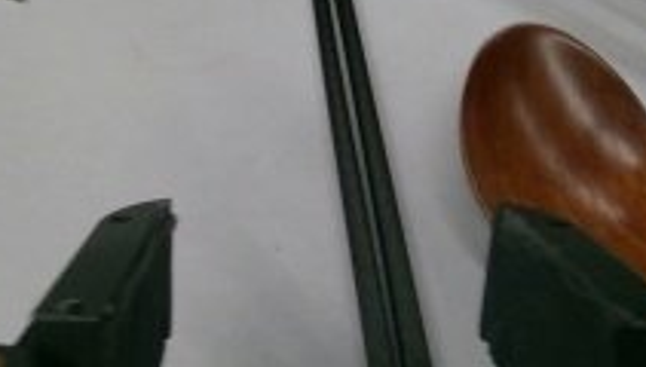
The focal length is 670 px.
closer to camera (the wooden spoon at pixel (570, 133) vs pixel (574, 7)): the wooden spoon at pixel (570, 133)
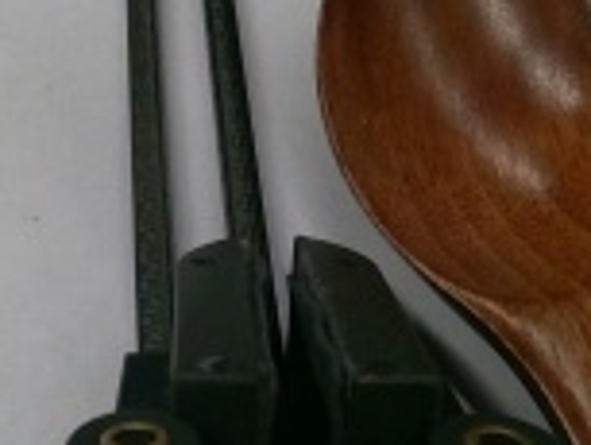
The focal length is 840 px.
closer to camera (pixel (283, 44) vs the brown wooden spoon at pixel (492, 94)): the brown wooden spoon at pixel (492, 94)
